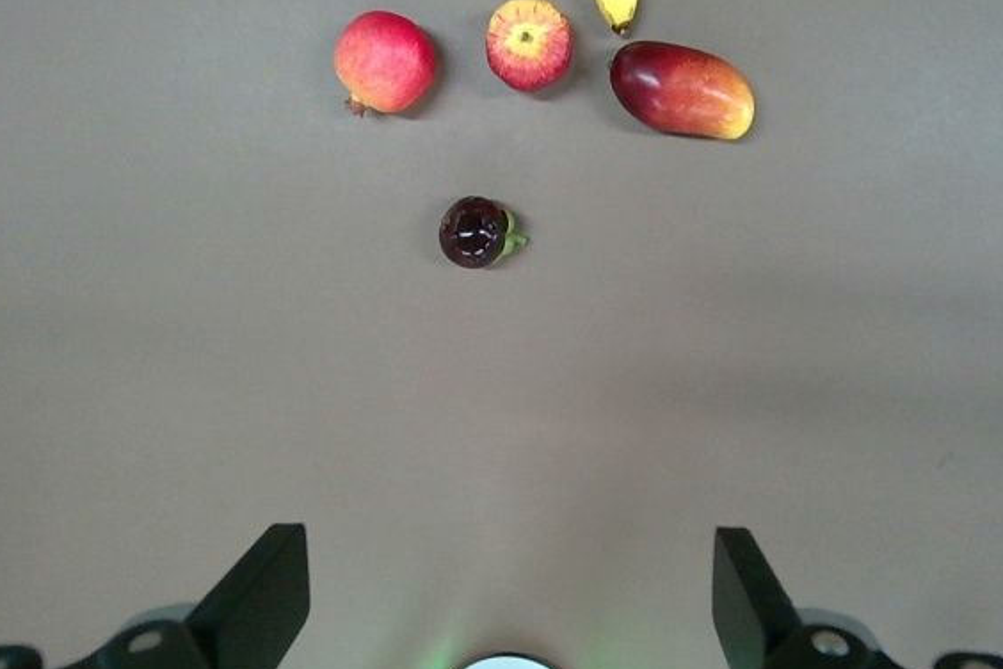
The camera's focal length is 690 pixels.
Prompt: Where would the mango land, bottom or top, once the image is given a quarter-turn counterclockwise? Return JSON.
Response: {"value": "top"}

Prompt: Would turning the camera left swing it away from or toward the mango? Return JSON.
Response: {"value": "away from"}

